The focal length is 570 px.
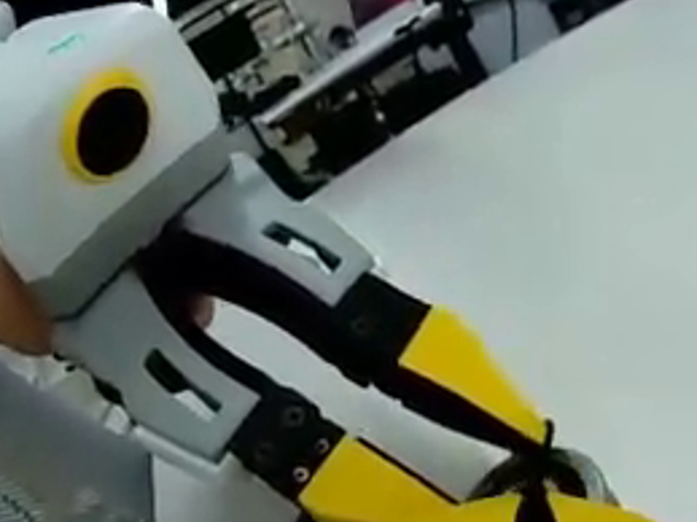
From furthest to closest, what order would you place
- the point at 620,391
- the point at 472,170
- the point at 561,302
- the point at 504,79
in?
the point at 504,79, the point at 472,170, the point at 561,302, the point at 620,391

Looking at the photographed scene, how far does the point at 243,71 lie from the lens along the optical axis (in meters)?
3.681

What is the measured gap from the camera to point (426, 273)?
320 millimetres

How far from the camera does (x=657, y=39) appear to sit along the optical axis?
479mm

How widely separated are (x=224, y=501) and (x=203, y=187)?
15.0 centimetres

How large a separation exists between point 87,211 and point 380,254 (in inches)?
10.19

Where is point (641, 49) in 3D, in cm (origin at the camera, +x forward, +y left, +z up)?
(47.1, -27.8, 20.9)

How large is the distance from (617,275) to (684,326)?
49mm

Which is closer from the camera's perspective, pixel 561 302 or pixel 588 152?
pixel 561 302

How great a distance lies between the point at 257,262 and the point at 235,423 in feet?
0.164

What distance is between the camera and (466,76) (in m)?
0.828

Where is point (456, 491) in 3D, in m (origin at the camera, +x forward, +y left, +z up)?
(0.176, -0.031, -0.077)

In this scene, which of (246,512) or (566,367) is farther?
(246,512)

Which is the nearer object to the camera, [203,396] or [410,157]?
[203,396]

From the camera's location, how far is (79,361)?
15.2 centimetres

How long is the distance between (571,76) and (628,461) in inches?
18.41

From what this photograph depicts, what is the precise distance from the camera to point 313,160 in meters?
3.537

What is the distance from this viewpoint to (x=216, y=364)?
154mm

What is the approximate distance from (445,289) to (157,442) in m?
0.188

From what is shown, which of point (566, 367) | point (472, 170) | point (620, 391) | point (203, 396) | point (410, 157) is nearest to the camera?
point (203, 396)

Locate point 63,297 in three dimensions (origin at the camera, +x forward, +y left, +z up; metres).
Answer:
(0.150, 0.084, -0.012)

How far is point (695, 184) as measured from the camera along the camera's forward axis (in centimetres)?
23.4

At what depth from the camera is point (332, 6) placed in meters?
4.680
